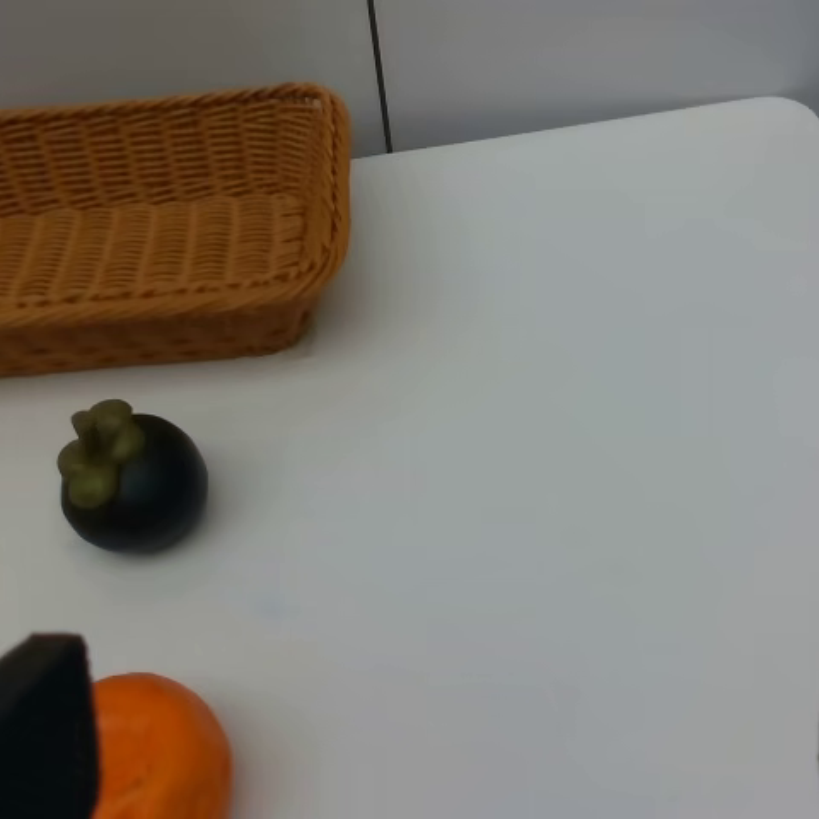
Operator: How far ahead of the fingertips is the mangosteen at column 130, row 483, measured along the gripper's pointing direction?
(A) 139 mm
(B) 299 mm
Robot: (B) 299 mm
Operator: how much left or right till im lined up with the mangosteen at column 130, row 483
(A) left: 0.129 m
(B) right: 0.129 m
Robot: (A) left: 0.129 m
